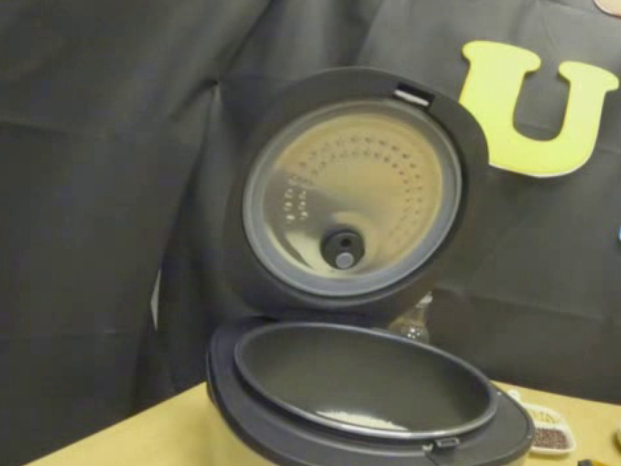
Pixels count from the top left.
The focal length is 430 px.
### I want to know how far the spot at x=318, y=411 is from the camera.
37.6 centimetres

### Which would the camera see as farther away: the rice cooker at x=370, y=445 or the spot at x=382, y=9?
The spot at x=382, y=9

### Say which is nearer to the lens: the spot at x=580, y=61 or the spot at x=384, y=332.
The spot at x=384, y=332

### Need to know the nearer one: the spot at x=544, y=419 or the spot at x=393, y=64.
The spot at x=544, y=419

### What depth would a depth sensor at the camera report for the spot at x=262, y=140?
34.6 centimetres

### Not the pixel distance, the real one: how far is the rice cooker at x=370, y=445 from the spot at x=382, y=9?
104.8 centimetres

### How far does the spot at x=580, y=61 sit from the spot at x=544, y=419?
89.2 centimetres

